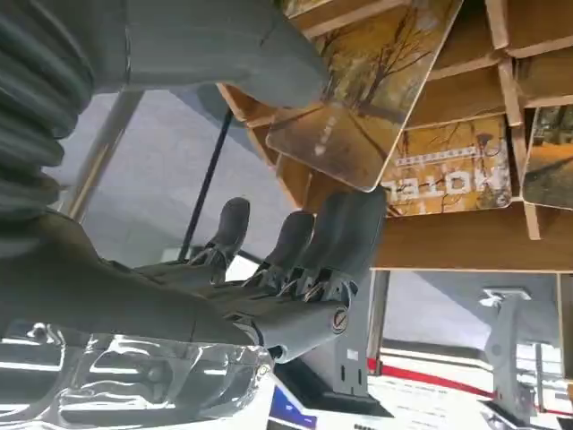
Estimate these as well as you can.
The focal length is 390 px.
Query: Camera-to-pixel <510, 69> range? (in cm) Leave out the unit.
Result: 11
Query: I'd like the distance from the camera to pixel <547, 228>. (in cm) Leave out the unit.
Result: 15
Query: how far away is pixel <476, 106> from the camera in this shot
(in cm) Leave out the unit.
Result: 13
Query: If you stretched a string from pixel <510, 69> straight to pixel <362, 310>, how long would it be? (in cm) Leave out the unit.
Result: 134
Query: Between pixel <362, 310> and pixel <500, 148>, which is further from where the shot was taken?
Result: pixel <362, 310>
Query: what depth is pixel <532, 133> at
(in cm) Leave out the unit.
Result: 12
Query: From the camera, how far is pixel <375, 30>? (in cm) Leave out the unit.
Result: 13
